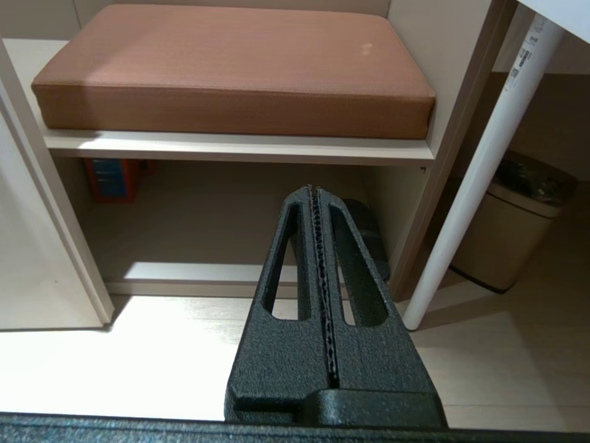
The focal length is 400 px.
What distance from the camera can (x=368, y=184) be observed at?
45.80 inches

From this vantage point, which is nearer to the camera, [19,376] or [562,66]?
[19,376]

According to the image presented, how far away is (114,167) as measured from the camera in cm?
100.4

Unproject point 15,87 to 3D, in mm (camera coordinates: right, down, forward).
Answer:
(-393, -189, 533)

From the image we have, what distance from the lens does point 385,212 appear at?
3.248 ft

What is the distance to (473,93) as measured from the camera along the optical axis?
24.41 inches

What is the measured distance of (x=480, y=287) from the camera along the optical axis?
41.48 inches

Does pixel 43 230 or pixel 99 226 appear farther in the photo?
pixel 99 226

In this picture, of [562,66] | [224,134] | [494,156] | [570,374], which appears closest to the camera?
[494,156]

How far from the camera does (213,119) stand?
0.700 metres

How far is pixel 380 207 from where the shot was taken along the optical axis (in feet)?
3.371

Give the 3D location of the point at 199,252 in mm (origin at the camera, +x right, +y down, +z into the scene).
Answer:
(-246, 80, 1003)

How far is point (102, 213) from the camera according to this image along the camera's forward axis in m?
1.058

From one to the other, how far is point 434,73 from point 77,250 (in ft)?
2.384

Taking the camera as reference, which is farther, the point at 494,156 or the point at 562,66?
the point at 562,66

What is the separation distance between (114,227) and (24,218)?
15.04 inches

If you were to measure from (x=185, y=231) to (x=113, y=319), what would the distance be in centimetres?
28.0

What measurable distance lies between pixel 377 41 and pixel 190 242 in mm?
646

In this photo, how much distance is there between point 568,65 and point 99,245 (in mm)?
1351

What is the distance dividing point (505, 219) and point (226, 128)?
0.653m

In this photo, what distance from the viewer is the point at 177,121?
699mm

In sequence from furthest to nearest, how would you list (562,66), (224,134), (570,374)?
(562,66) → (570,374) → (224,134)

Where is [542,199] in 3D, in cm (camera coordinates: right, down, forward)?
(51.8, -4.5, 85.3)
